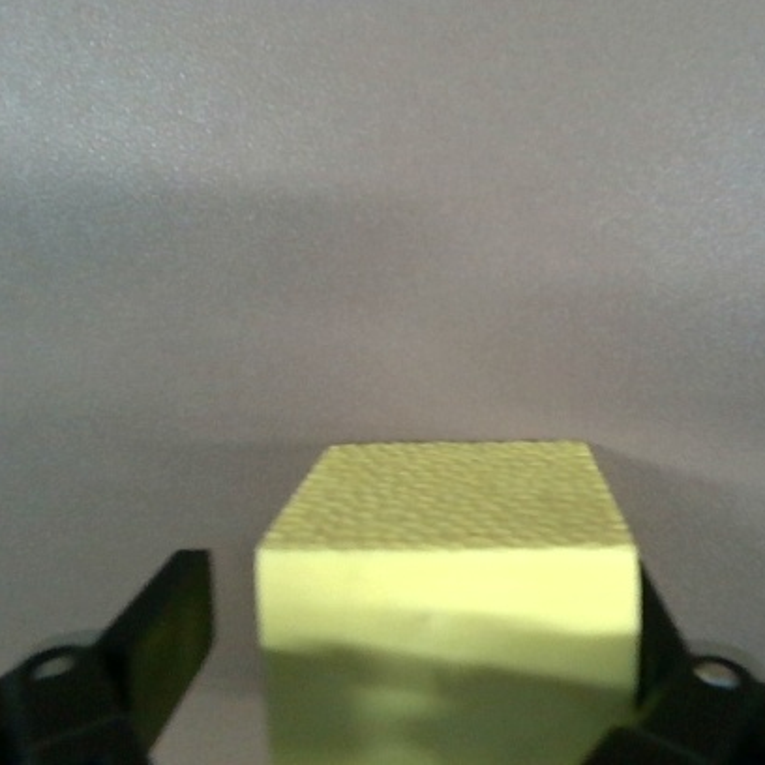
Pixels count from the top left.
[INFO] the yellow block seen at x=443, y=570 depth estimate (inches): 4
